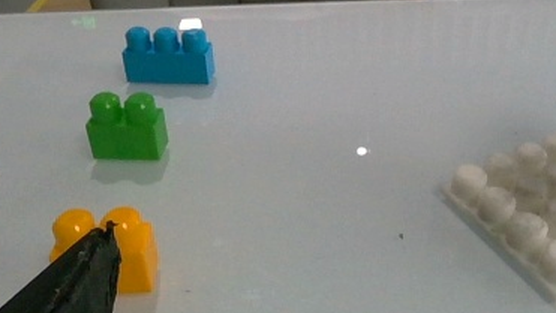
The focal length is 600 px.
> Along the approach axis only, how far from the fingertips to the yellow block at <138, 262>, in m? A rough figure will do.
about 0.21 meters
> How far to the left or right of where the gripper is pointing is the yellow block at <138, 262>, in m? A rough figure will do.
0.11 meters to the left
